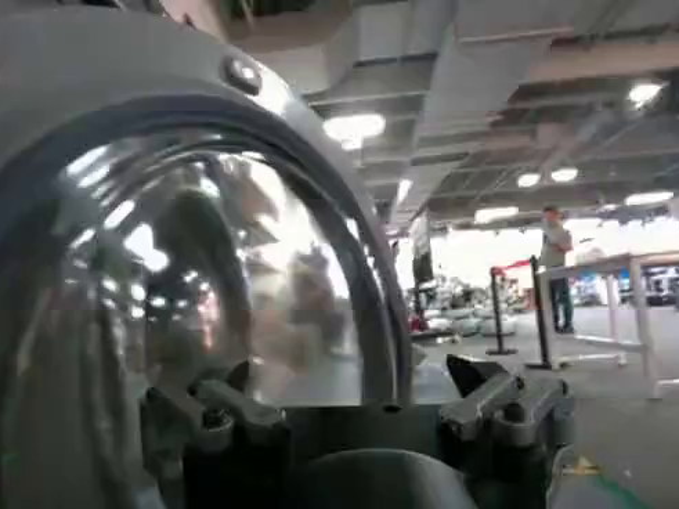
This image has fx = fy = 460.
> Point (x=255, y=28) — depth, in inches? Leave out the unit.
194.4
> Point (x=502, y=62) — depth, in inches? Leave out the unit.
204.3
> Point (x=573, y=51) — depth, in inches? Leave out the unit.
229.2
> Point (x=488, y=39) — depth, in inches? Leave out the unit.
185.5
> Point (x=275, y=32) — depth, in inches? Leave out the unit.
193.8
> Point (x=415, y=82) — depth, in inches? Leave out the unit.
245.0
